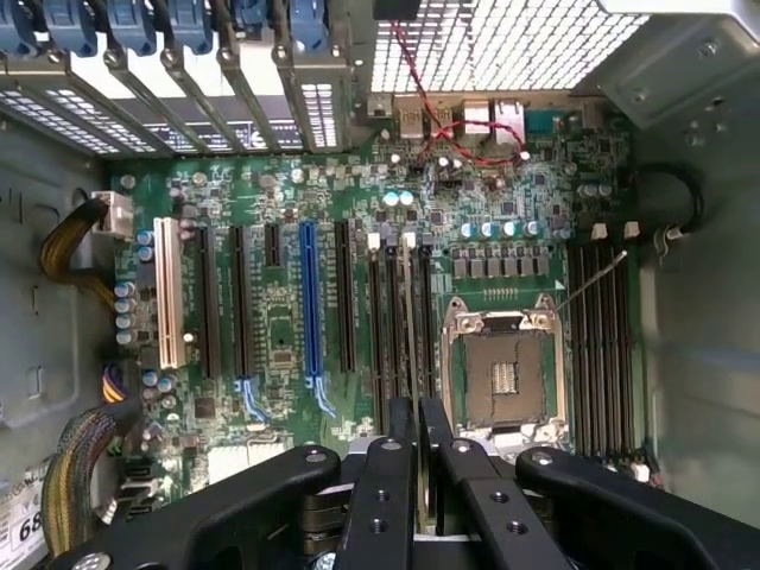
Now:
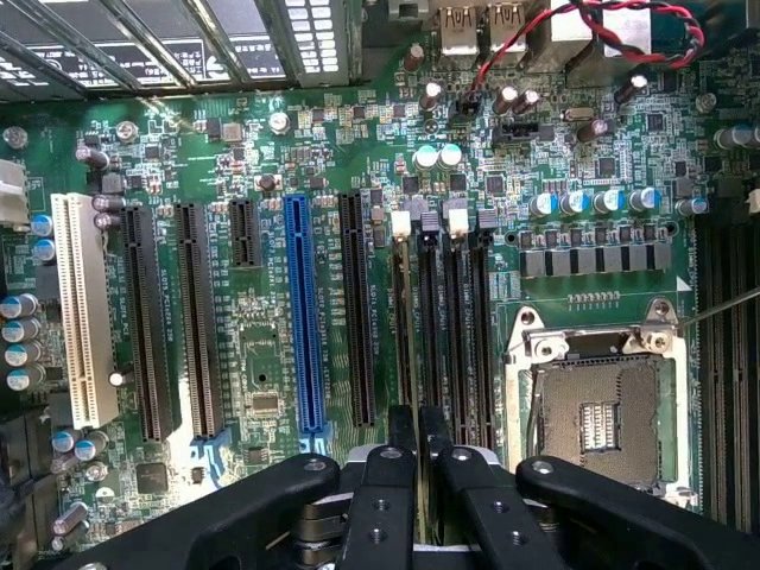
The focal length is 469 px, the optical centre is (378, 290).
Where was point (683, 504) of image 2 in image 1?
[561, 431]
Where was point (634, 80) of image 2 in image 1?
[522, 154]
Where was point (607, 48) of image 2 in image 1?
[498, 138]
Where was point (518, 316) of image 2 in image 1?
[450, 303]
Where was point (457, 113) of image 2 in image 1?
[411, 172]
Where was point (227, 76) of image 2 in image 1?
[265, 145]
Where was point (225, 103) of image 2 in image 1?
[263, 162]
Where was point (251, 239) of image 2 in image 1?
[278, 249]
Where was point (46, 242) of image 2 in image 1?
[146, 249]
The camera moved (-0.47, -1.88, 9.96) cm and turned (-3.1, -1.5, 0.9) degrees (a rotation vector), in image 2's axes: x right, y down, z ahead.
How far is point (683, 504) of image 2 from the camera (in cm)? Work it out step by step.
Match in image 1: (561, 431)
Lens distortion: small
Without the rotation = (561, 431) rotated by (3.1, 1.5, -0.9) degrees = (575, 402)
Parallax in x = 575 - 683 = -108 px
Pixels from centre = 575 - 378 = 197 px
Depth = (focal length × move right - pixels from centre × move ahead) / parallax = (469 × (-0.47) - 197 × 9.96) / (-108) = (-220.43 - 1962.12) / (-108) = -2182.55 / (-108) = 20.2 cm
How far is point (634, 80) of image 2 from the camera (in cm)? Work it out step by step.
Match in image 1: (522, 154)
Lens distortion: small
Without the rotation = (522, 154) rotated by (3.1, 1.5, -0.9) degrees = (536, 122)
Parallax in x = 536 - 634 = -98 px
Pixels from centre = 536 - 378 = 158 px
Depth = (focal length × move right - pixels from centre × move ahead) / parallax = (469 × (-0.47) - 158 × 9.96) / (-98) = (-220.43 - 1573.68) / (-98) = -1794.11 / (-98) = 18.3 cm
